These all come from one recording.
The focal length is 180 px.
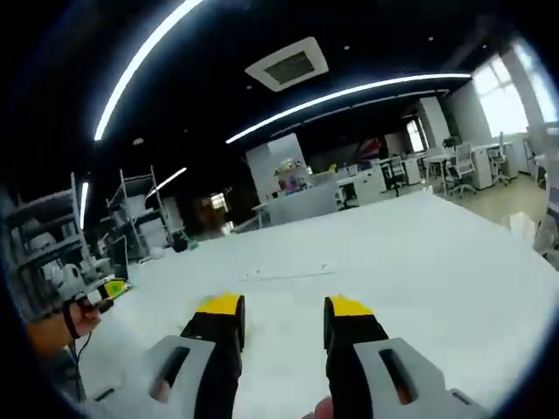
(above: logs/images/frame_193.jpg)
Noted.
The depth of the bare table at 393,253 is 38.2cm.
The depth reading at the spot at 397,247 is 40.0cm.
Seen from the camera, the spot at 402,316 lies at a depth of 19.9cm.
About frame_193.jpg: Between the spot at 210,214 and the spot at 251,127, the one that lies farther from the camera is the spot at 210,214.
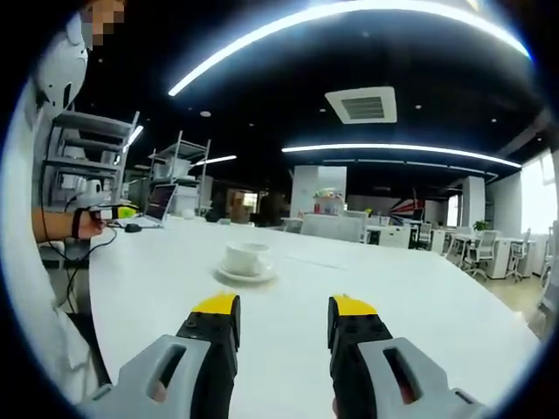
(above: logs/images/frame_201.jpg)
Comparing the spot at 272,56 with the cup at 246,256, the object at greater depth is the spot at 272,56.
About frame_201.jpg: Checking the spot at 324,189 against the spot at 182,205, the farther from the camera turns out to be the spot at 324,189.
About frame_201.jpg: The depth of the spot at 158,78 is 180.0cm.
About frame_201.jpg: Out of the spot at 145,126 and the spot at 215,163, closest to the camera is the spot at 145,126.
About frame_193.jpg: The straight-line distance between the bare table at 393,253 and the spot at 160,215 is 313.8cm.
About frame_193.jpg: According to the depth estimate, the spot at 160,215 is 254.0cm from the camera.
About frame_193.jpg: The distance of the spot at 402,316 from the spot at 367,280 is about 13.0cm.
